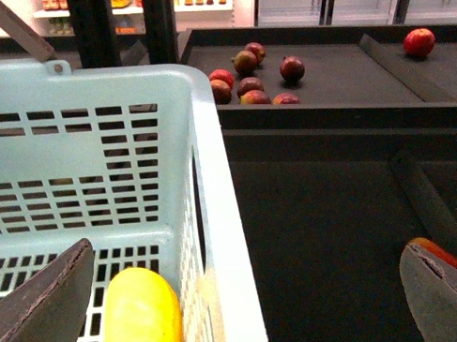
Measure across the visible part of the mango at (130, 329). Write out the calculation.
Real span ≈ 5.8 cm
Endpoints: (103, 329), (182, 329)
Span in pixels = 182 - 103 = 79 px
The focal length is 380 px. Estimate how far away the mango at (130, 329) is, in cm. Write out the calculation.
Depth = focal length × real span / span in pixels = 380 × 5.8 / 79 = 27.9 cm
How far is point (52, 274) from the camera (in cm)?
8.2
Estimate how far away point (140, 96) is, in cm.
30.6
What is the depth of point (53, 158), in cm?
32.8
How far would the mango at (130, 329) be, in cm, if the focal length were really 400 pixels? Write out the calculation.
Depth = focal length × real span / span in pixels = 400 × 5.8 / 79 = 29.4 cm
